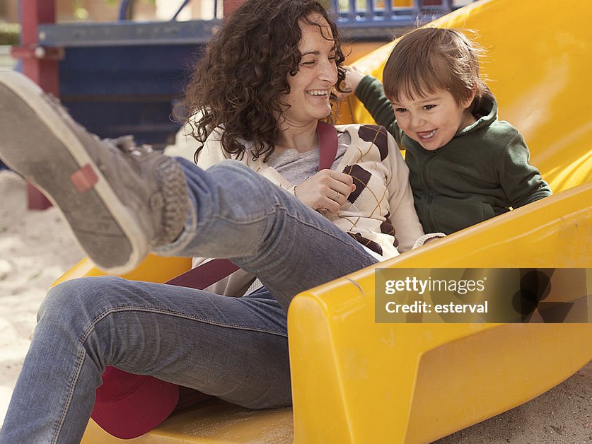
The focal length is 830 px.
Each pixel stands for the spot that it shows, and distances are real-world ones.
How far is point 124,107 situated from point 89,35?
81 centimetres

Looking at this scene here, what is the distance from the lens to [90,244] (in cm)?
102

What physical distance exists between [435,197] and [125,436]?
2.61ft

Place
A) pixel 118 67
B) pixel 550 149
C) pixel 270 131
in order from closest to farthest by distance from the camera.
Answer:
pixel 270 131
pixel 550 149
pixel 118 67

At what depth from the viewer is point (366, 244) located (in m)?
1.57

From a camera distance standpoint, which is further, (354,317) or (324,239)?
(324,239)

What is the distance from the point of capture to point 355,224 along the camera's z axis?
5.26ft

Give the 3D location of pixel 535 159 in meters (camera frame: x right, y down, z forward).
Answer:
(0.63, -0.17, 2.18)

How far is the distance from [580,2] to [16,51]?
2647mm

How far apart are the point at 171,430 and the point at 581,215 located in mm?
787

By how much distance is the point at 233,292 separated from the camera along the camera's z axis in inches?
62.5

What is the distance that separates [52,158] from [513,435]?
1.07 metres

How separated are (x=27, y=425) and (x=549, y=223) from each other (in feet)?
2.81

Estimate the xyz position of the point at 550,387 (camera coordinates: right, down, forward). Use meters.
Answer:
(0.47, 0.30, 1.51)

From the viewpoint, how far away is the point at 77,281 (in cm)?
132

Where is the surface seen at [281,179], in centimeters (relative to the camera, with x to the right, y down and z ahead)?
(-3, -9, 165)

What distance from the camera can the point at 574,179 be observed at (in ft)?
6.43

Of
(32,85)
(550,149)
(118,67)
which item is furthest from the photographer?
(118,67)

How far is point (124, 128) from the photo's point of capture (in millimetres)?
4548

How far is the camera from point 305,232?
1283 mm

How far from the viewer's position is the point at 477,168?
169 cm

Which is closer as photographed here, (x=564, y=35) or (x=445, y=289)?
(x=445, y=289)

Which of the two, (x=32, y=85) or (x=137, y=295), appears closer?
(x=32, y=85)
